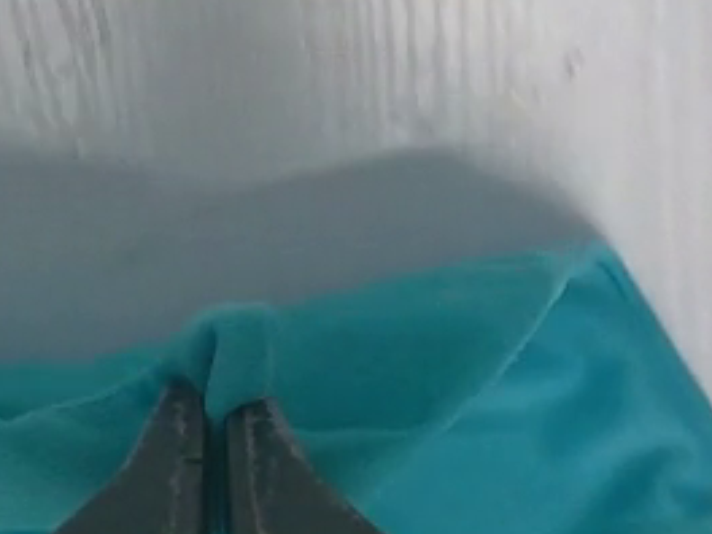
Q1. What's the distance between pixel (678, 49) and pixel (538, 63) in mm? A rough figure will do.
A1. 27 mm

Q2. Checking: how far is pixel (678, 49) from my camera right now in mm? A rough figure will do.
A2. 214 mm

Q3. I need to know if pixel (389, 117) is closer than 290 mm to the camera.
A3. yes

Q4. Distance of pixel (538, 63) from the lens in mm? A rough figure will do.
A4. 212 mm

Q5. Depth to pixel (664, 268), please. Measure in mm. A rough figure will do.
A5. 231 mm

Q6. Where along the depth axis is pixel (508, 519), counting from the camera in mm? A rough figure will do.
A6. 241 mm

